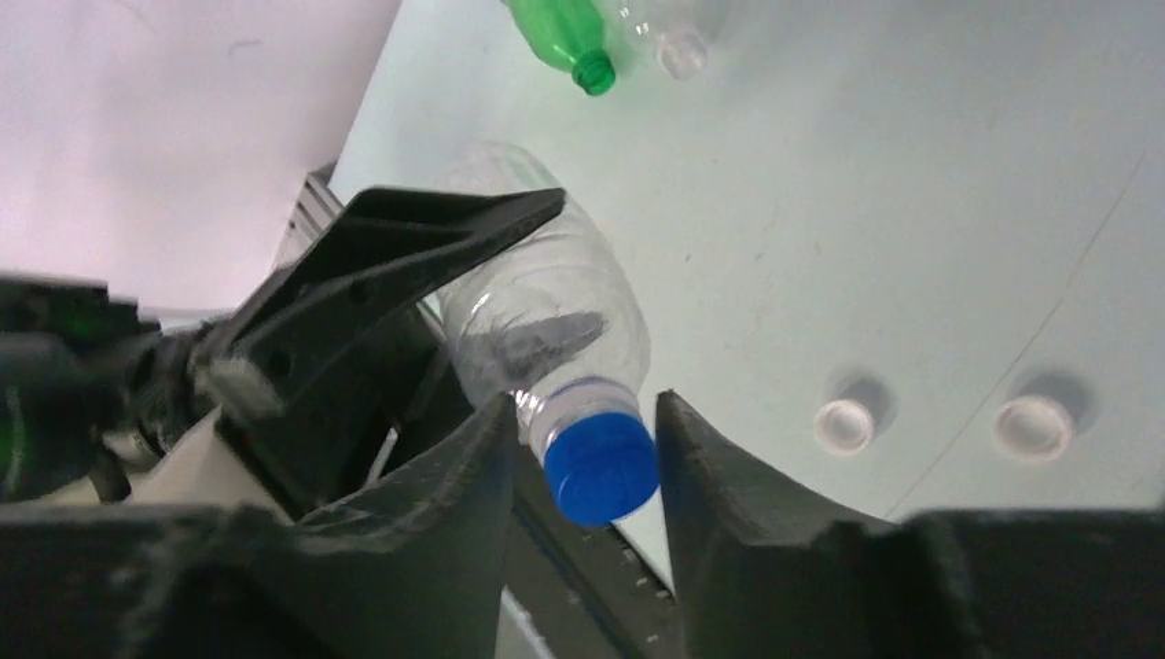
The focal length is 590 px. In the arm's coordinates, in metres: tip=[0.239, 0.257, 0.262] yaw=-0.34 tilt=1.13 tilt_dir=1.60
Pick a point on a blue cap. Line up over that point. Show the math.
Blue cap: at (601, 467)
Going straight down, the gripper lands at: (590, 401)
Gap right in the image ≈ 0.005 m
Gap up in the image ≈ -0.016 m
Image right, in the arm's axes = (cos(yaw), sin(yaw)) = (cos(-0.34), sin(-0.34)) = (0.943, -0.333)
Image up, in the arm's axes = (-sin(yaw), cos(yaw)) = (0.333, 0.943)
Move = gap right * image right + gap up * image up = 0.005 * (0.943, -0.333) + (-0.016) * (0.333, 0.943) = (-0.001, -0.017) m
Goal = tip + move = (0.239, 0.257) + (-0.001, -0.017) = (0.238, 0.240) m
Length of the move = sqrt((-0.001)^2 + (-0.017)^2) = 0.017 m
Lined up before moving (within 0.02 m)? 0.017 < 0.02, so yes
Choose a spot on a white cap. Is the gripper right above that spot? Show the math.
White cap: at (1033, 429)
Going straight down, the gripper lands at: (590, 401)
Gap right in the image ≈ 0.086 m
Gap up in the image ≈ -0.016 m
Image right, in the arm's axes = (cos(yaw), sin(yaw)) = (cos(-0.34), sin(-0.34)) = (0.943, -0.333)
Image up, in the arm's axes = (-sin(yaw), cos(yaw)) = (0.333, 0.943)
Move = gap right * image right + gap up * image up = 0.086 * (0.943, -0.333) + (-0.016) * (0.333, 0.943) = (0.076, -0.044) m
Goal = tip + move = (0.239, 0.257) + (0.076, -0.044) = (0.315, 0.213) m
Length of the move = sqrt(0.076^2 + (-0.044)^2) = 0.088 m
Lined up (within 0.02 m)? 0.088 >= 0.02, so no
